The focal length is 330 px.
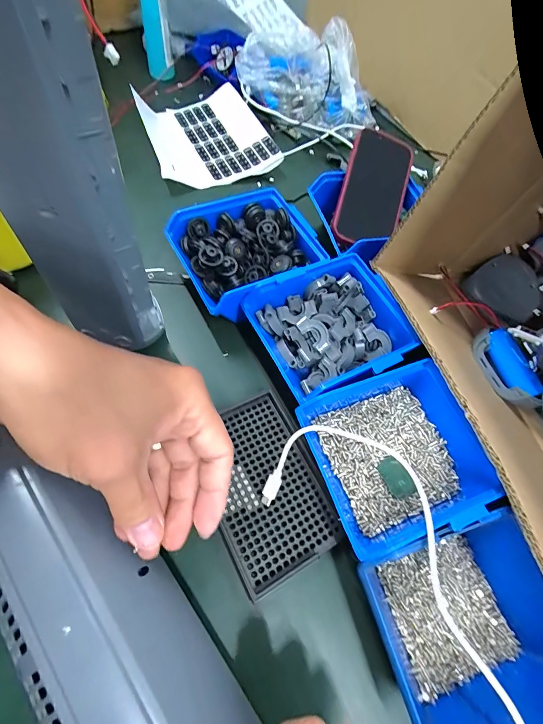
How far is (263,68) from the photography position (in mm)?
524

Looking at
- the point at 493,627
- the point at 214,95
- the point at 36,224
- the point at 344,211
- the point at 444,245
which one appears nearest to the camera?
the point at 36,224

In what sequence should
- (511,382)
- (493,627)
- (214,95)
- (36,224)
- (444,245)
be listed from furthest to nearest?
(214,95) > (444,245) > (511,382) > (493,627) > (36,224)

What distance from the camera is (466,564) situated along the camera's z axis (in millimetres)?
270

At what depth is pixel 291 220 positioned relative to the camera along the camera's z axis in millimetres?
357

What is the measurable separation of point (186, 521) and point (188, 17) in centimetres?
77.6

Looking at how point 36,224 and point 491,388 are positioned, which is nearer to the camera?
point 36,224

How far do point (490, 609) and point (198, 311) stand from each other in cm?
36.4

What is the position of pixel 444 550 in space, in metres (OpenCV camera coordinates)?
(0.140, 0.152, 0.270)

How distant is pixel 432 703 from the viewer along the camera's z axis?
0.731 feet

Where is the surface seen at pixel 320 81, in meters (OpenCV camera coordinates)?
(0.077, -0.441, 0.526)

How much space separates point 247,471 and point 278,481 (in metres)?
0.03

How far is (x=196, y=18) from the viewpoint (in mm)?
568

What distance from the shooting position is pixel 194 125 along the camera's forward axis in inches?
20.81

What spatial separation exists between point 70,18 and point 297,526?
315 millimetres

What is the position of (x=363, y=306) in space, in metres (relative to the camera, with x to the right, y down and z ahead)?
(0.093, -0.056, 0.340)

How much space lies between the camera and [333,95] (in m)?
0.53

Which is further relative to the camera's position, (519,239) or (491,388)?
(519,239)

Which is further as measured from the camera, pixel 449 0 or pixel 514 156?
pixel 449 0

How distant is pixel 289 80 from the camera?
0.52 m

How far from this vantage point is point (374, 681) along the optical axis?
0.23 m

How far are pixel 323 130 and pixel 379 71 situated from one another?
0.49 m

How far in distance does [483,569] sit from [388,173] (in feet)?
2.13
